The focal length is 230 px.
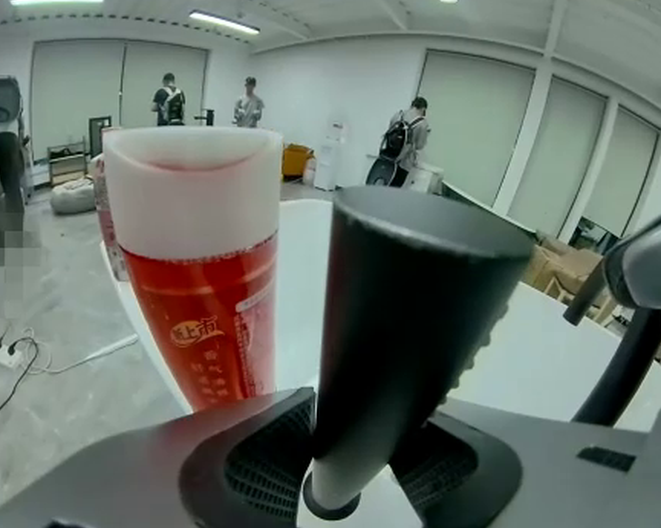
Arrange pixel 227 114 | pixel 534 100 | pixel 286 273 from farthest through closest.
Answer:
pixel 227 114
pixel 534 100
pixel 286 273

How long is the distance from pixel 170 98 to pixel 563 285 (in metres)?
5.056

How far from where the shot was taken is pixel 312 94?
384.0 cm

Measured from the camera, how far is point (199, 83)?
3.985 m

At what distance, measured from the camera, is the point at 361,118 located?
349.5cm

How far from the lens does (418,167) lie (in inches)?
111.92

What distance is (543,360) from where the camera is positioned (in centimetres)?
52.8

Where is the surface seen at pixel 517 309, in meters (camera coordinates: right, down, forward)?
(0.560, 0.135, 0.564)

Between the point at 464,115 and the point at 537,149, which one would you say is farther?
the point at 464,115

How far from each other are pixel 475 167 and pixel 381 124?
1.583 metres

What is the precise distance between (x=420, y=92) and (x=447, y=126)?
66.7 cm

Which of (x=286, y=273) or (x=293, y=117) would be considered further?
(x=293, y=117)

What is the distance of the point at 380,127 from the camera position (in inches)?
132.69

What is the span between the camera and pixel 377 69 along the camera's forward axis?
3.047m

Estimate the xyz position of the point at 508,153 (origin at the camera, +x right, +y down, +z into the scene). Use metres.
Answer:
(2.342, -1.505, 2.439)

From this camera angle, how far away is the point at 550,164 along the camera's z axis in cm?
215.8

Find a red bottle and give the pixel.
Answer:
(199, 302)

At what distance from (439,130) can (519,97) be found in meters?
1.200
